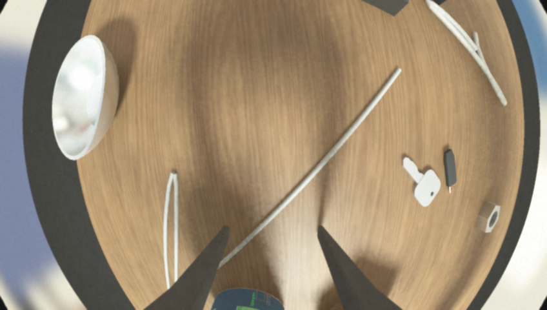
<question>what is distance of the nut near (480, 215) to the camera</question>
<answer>11.2 cm</answer>
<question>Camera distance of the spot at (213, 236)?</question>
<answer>12.9 cm</answer>
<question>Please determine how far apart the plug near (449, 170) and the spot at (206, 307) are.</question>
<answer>25.8 cm</answer>
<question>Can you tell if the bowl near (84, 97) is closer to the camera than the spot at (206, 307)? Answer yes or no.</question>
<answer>yes</answer>
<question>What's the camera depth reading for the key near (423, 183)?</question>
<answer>11.3 cm</answer>
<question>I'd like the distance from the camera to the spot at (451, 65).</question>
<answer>10.0 cm</answer>
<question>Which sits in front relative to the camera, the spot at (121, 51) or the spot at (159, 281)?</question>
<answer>the spot at (121, 51)</answer>
